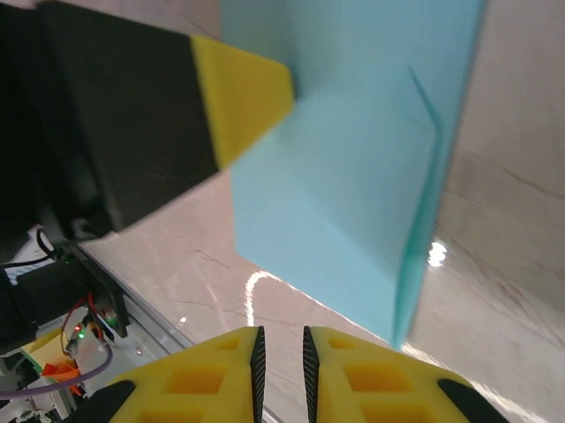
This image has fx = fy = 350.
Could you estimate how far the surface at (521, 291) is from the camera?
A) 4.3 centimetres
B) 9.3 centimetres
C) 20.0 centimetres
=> B
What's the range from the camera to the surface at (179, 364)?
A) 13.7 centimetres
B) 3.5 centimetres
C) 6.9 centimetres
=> C
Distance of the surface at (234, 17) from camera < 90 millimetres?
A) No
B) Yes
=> A
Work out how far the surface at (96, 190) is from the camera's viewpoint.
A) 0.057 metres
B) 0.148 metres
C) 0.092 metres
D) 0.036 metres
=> C
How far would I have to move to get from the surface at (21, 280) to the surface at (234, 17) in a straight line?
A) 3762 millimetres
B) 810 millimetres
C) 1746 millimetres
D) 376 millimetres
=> D
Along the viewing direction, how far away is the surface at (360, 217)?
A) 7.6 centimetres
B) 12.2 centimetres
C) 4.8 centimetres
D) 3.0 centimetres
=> B
